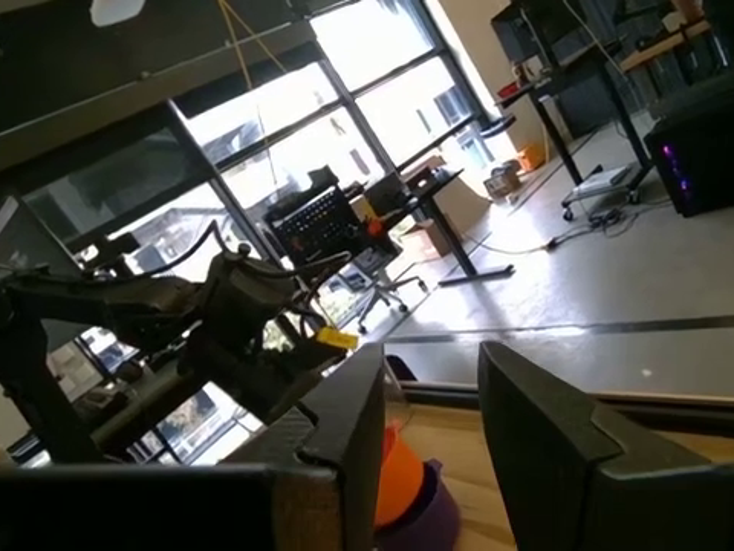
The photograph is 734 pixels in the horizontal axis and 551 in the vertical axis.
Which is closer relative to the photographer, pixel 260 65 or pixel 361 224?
pixel 361 224

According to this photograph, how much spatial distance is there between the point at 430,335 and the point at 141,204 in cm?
216.2

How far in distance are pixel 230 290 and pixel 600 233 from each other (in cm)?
300.2

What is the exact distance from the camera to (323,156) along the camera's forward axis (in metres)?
4.134

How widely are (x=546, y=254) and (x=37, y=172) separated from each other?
328.0 centimetres

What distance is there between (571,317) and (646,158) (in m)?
1.475

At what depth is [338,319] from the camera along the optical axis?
4.049m

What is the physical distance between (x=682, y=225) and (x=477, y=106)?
2776mm

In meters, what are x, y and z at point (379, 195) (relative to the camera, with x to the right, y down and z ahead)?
(0.089, -0.519, 3.229)

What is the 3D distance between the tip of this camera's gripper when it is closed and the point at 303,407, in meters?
0.042

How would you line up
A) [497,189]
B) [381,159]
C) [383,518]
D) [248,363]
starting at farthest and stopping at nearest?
[497,189], [381,159], [248,363], [383,518]

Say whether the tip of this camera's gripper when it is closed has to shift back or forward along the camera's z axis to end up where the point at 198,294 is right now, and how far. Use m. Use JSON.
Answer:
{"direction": "forward", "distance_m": 0.376}

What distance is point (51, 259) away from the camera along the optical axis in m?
1.100

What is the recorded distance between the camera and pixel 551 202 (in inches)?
157.85

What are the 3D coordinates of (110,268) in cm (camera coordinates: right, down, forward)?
(-65.5, -1.8, 130.4)

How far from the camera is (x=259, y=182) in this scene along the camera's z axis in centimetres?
386.8

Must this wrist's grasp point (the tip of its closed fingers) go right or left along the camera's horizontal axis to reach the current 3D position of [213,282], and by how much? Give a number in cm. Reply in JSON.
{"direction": "left", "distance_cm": 15.4}

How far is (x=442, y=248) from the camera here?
4374 millimetres

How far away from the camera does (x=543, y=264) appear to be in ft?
10.135

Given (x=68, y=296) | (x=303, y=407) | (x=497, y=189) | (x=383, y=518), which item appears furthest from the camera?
(x=497, y=189)

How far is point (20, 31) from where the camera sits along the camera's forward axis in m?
3.134

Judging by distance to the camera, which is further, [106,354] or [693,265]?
[106,354]

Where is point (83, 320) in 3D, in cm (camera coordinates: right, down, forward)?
(-28.5, 4.5, 51.2)

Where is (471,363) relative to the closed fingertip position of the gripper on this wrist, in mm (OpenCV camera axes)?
(531, 438, 2456)

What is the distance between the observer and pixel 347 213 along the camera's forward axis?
272.8 cm

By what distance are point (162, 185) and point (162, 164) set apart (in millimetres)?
153

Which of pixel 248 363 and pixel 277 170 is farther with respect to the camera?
pixel 277 170
